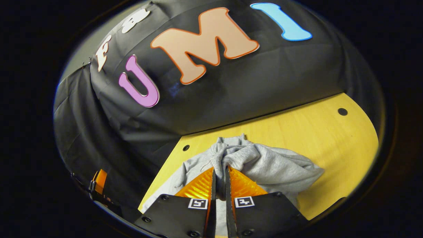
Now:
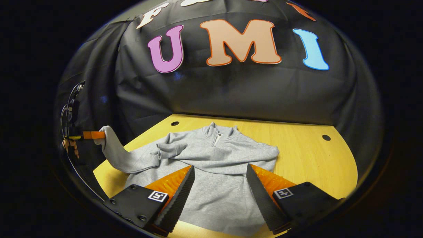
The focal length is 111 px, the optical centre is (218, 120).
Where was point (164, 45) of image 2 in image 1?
[133, 80]
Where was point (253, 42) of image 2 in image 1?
[217, 37]
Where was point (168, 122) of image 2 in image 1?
[179, 148]
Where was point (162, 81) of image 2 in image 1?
[154, 115]
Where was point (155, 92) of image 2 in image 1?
[154, 125]
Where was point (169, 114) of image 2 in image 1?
[179, 139]
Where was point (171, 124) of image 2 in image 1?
[183, 149]
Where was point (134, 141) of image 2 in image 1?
[158, 176]
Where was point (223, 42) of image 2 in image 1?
[186, 52]
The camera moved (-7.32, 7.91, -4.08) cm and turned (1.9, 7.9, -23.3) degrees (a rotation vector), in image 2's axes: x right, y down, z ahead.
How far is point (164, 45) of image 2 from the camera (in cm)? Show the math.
Match in image 1: (133, 80)
Lens distortion: too large to triangulate
Depth ≈ 42.6 cm
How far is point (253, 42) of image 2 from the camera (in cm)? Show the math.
Match in image 1: (217, 37)
Lens distortion: too large to triangulate
Depth ≈ 38.1 cm
